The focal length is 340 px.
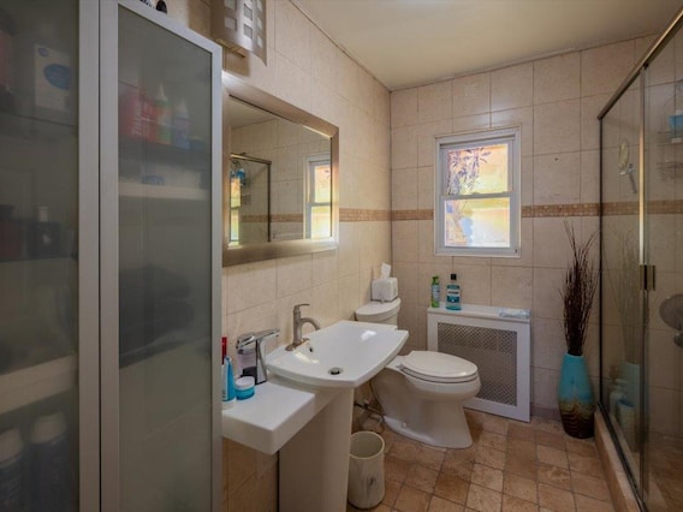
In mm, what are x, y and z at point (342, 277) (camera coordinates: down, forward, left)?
(128, 2082, -8)

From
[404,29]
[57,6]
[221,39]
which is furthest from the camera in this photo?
[404,29]

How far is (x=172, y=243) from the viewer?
0.86m

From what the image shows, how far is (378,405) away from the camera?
2.36 meters

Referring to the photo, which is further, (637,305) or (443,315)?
(443,315)

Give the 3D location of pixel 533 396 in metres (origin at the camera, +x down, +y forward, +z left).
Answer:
(0.97, 2.28, -1.33)

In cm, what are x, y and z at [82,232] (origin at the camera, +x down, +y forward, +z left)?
(-4, 65, 47)

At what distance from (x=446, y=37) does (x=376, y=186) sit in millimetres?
1011

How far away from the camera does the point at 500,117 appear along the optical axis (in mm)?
2326

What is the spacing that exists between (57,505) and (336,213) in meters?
1.56

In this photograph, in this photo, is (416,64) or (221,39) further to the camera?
(416,64)

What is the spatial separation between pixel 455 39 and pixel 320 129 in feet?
3.32

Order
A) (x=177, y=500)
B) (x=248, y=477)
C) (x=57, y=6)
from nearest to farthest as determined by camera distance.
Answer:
(x=57, y=6) → (x=177, y=500) → (x=248, y=477)

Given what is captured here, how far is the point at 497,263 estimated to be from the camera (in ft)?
7.82

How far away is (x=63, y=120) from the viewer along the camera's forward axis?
2.11ft

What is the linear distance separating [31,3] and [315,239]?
1303 millimetres

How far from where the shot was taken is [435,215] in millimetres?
2600

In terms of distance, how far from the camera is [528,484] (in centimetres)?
168

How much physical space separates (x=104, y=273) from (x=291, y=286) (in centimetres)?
102

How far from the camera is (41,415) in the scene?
64 centimetres

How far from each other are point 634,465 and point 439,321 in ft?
4.06

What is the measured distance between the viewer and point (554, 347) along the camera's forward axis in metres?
2.21
